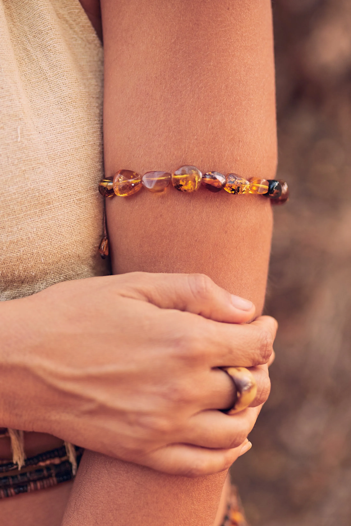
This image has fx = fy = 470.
Query: For this image, determine the depth of the amber bracelet near [187, 184]. No need to be exact. Reply in plain English.
Result: 223 mm.
Query: Could you estimate how far the point at [154, 348] is from the camera? No need to be exact. Reply in plain English.
Result: 213 mm from the camera.
Query: camera to the knotted cord tassel near [17, 446] distance pls
No need to be exact. Reply in plain English.
Result: Somewhere near 251 mm.
Query: From the camera, how far is the point at [105, 314]? No need to be exact. Reply in plain English.
Result: It's 216 mm away.
